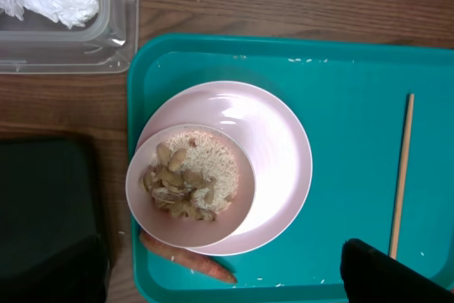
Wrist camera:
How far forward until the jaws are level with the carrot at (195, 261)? about 145 mm
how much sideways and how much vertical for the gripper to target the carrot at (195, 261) 33 mm left; 166 mm down
